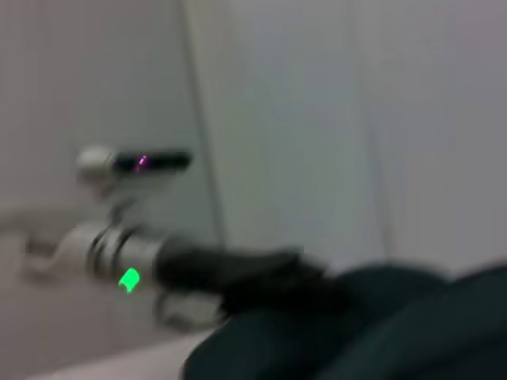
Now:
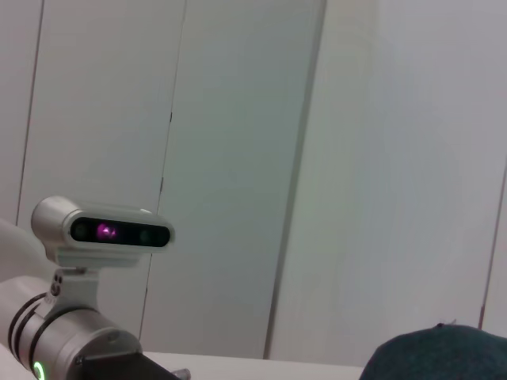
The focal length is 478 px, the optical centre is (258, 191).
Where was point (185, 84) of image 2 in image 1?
[80, 105]
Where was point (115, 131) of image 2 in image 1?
[25, 171]
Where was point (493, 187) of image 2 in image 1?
[363, 124]
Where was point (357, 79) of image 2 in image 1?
[236, 60]
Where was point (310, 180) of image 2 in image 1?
[226, 161]
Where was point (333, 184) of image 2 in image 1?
[245, 159]
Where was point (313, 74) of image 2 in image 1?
[198, 64]
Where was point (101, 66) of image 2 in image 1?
out of view
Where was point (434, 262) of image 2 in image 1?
[339, 199]
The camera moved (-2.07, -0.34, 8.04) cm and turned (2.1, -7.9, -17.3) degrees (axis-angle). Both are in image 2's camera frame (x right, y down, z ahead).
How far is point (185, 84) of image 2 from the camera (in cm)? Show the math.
Match in image 1: (80, 105)
Lens distortion: small
With the camera's turn undone = (80, 105) rotated by (-2.1, 7.9, 17.3) degrees = (181, 88)
Parallax in x = 181 - 185 = -4 px, too small to triangulate
Depth ≈ 121.9 cm
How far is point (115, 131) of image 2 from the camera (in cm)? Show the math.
Match in image 1: (25, 171)
Lens distortion: small
With the camera's turn undone = (25, 171) rotated by (-2.1, 7.9, 17.3) degrees = (114, 134)
Parallax in y = 134 - 131 = 3 px, too small to triangulate
Depth ≈ 120.8 cm
